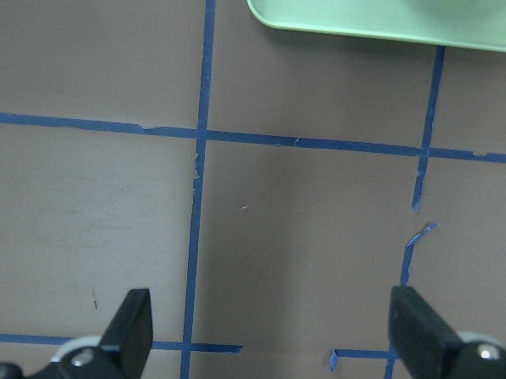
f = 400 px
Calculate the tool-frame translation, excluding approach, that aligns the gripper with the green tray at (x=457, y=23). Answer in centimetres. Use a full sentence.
The alignment correction needed for the green tray at (x=457, y=23) in the gripper frame is 20.4 cm right and 16.7 cm up.
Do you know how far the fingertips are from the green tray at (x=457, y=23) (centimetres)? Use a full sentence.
The distance from the fingertips to the green tray at (x=457, y=23) is 39.3 cm.
